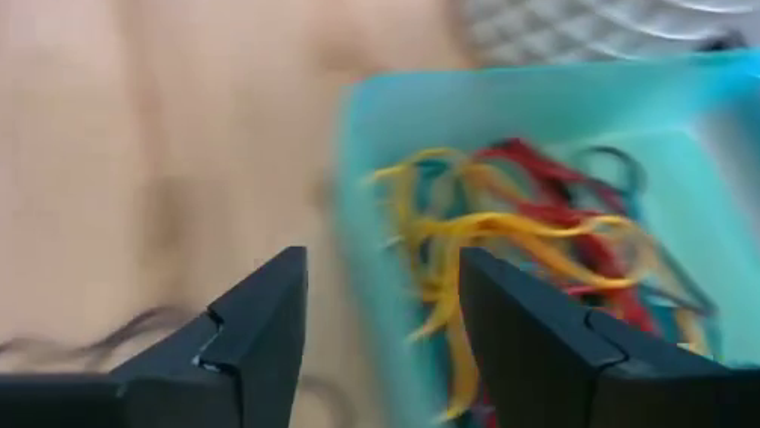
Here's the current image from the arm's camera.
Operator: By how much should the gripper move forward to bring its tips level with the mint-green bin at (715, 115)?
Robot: 0.187 meters
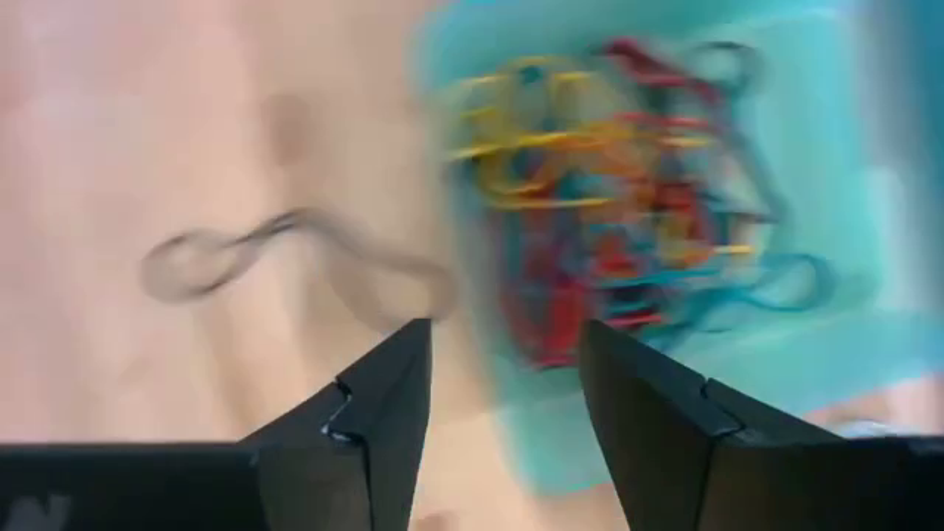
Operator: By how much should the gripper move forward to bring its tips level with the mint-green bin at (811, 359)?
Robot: 0.133 meters
